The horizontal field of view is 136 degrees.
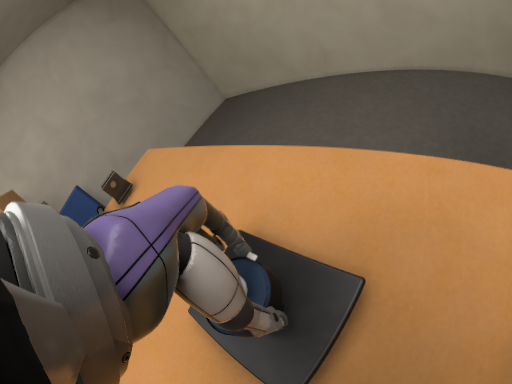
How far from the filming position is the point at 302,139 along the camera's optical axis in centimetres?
152.5

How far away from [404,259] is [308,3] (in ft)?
6.798

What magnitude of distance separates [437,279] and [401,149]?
1143 millimetres

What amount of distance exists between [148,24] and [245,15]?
4.756ft

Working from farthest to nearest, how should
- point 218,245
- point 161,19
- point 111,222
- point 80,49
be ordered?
point 161,19 > point 80,49 > point 218,245 > point 111,222

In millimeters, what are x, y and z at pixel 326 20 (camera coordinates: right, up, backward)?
(615, 1495, -1392)

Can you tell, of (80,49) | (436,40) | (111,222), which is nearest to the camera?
(111,222)

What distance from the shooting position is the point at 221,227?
17.3 centimetres

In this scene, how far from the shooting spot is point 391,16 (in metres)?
1.038

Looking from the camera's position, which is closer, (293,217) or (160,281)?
(160,281)

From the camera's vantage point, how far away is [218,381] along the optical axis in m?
0.170

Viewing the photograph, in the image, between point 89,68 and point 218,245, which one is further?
point 89,68

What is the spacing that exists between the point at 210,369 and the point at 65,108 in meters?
2.797

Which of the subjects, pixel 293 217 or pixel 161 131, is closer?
pixel 293 217

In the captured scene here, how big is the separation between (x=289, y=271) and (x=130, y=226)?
0.558ft

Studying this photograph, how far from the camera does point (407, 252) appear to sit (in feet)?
0.525

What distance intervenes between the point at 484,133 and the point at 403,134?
21.72 inches

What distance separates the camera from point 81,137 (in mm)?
1851

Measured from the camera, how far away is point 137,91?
7.284ft

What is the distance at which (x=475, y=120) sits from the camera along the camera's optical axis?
0.766m

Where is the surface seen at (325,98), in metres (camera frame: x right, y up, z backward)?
(0.608, 0.817, -1.698)

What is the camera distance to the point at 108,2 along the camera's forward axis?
5.029 ft

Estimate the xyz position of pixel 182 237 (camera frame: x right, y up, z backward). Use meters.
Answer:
(-0.031, -0.019, -0.086)
